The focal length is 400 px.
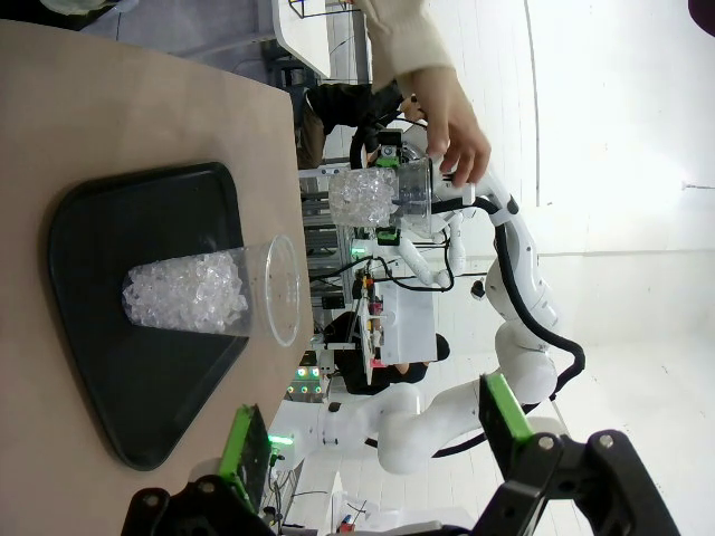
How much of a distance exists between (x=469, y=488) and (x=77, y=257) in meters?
3.171

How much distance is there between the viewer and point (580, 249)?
149.96 inches

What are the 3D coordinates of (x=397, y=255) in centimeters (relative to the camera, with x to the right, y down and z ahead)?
(19.6, -23.6, 268.7)

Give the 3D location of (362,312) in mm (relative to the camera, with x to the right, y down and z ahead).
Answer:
(-37, 149, 2726)

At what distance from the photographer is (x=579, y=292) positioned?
3915 millimetres

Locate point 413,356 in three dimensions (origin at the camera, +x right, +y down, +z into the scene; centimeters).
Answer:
(30.1, 43.6, 259.7)

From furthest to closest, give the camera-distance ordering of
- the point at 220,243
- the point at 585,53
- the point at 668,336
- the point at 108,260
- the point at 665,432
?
the point at 668,336 > the point at 585,53 > the point at 665,432 > the point at 220,243 > the point at 108,260

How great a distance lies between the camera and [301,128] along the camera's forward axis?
2241 mm

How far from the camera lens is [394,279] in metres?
2.782

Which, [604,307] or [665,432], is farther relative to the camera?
[604,307]

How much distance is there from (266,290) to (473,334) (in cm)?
430.0

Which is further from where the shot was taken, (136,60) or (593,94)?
(593,94)

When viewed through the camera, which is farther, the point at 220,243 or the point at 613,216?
the point at 613,216

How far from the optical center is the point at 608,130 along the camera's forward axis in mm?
3371

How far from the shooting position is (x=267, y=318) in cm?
29.5

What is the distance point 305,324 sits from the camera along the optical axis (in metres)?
0.963

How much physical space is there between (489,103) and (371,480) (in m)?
3.612

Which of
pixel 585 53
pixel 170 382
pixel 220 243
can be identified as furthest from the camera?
pixel 585 53

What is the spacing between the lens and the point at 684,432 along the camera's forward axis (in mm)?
2506

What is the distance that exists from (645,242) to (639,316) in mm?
847

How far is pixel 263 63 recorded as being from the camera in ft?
9.053

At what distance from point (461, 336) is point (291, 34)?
3.995m

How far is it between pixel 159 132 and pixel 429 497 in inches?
120.93
